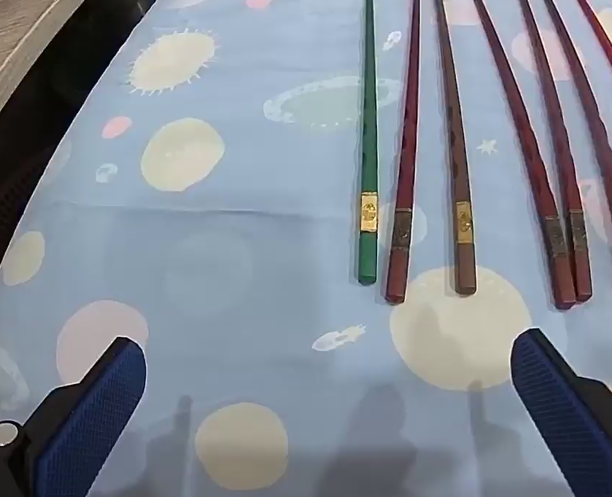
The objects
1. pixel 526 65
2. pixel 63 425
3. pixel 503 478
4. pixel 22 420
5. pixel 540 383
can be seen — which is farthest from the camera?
pixel 526 65

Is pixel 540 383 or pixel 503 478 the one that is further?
pixel 503 478

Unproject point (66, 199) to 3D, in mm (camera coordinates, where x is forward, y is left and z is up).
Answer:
(230, 137, 25)

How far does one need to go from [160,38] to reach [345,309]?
24.3cm

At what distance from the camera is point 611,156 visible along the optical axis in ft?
0.572

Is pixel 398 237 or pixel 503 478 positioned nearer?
pixel 503 478

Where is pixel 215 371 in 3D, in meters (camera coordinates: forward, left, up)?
(0.169, 0.035, -0.048)

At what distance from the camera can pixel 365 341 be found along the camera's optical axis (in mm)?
165

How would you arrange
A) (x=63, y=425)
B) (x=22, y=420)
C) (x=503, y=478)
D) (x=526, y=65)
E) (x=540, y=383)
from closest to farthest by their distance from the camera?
(x=63, y=425)
(x=540, y=383)
(x=503, y=478)
(x=22, y=420)
(x=526, y=65)

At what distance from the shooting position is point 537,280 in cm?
16.1

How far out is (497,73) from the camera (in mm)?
215

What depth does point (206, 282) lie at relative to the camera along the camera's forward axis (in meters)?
0.189

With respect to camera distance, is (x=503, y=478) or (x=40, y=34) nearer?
(x=503, y=478)

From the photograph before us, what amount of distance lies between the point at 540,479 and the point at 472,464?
1.04 inches

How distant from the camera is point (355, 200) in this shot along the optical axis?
195 millimetres

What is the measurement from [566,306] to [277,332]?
0.113m

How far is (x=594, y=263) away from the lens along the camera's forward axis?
0.518 feet

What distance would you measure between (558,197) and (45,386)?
24.7 cm

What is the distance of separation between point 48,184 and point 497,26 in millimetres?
296

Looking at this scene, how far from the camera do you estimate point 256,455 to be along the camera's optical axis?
150 millimetres

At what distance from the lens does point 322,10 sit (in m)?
0.269

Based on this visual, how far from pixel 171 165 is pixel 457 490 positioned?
7.83 inches

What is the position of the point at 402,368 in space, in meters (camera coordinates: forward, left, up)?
(0.157, -0.035, -0.044)
